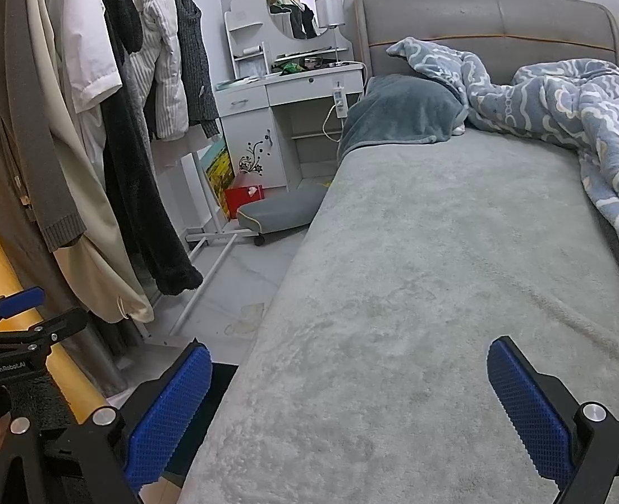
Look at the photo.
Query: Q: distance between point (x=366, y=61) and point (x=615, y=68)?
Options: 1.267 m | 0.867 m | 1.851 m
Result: 1.267 m
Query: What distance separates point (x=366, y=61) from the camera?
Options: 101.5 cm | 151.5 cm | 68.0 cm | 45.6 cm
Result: 151.5 cm
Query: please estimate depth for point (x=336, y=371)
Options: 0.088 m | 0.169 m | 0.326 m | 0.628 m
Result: 0.326 m
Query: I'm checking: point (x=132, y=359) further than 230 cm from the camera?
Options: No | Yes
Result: No
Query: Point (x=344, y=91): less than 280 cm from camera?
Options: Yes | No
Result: Yes
